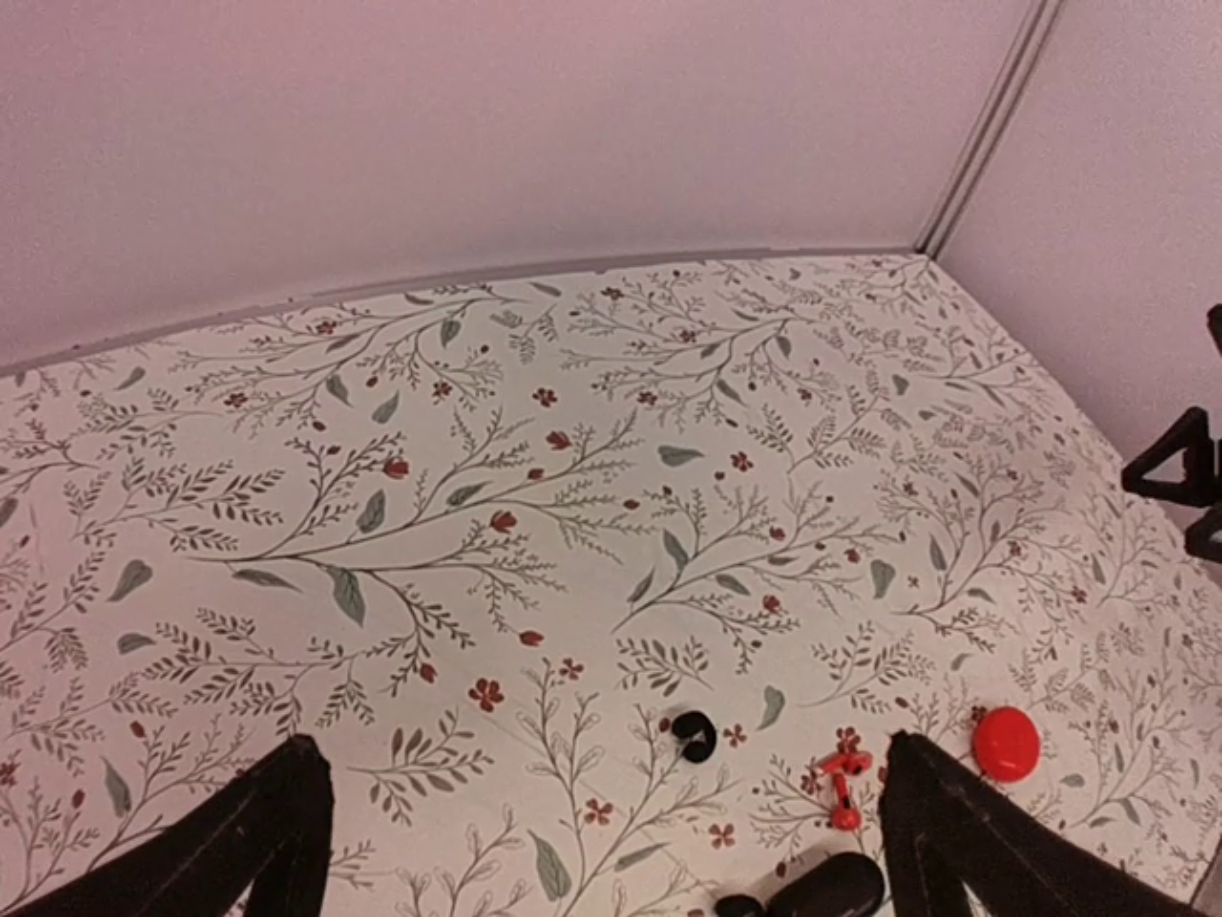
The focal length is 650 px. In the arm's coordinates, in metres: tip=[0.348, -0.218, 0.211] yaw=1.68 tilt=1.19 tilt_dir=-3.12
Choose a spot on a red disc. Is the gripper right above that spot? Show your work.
Red disc: pixel (1007, 740)
Where the gripper would land: (503, 873)
Gap right in the picture ≈ 0.288 m
Gap up in the picture ≈ 0.057 m
Picture right, in the arm's axes = (cos(yaw), sin(yaw)) = (cos(1.68), sin(1.68)) = (-0.109, 0.994)
Picture up, in the arm's axes = (-sin(yaw), cos(yaw)) = (-0.994, -0.109)
Move = gap right × picture right + gap up × picture up = 0.288 × (-0.109, 0.994) + 0.057 × (-0.994, -0.109) = (-0.088, 0.280) m
Goal = tip + move = (0.348, -0.218) + (-0.088, 0.280) = (0.260, 0.062) m
Length of the move = √((-0.088)² + 0.280²) = 0.294 m
Lined up (within 0.02 m)? 0.294 ≥ 0.02, so no
